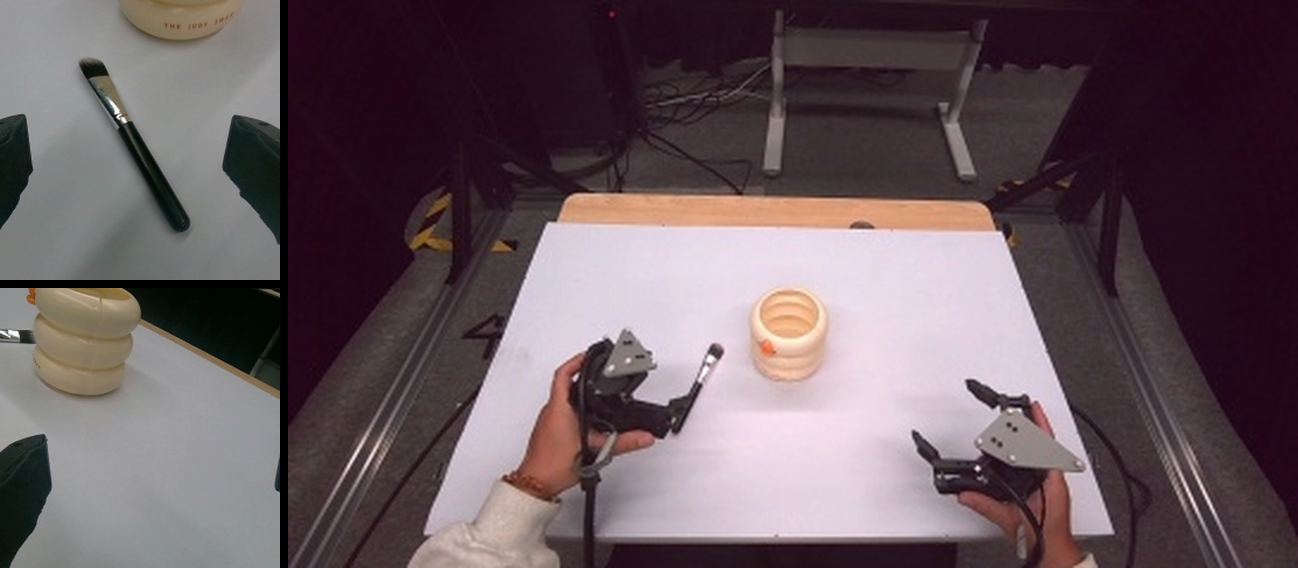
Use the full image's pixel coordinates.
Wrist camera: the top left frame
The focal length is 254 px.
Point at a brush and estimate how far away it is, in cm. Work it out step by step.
Pixel: (134, 145)
Edge pixels: (86, 57), (186, 230)
Size in the image = √((186 − 86)² + (230 − 57)²) = 200 px
Physical size ≈ 14.4 cm
Depth = focal length × physical size / size in the image = 254 × 14.4 / 200 = 18.3 cm
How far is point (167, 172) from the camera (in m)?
0.165
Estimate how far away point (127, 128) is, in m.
0.172
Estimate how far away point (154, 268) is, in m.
0.143
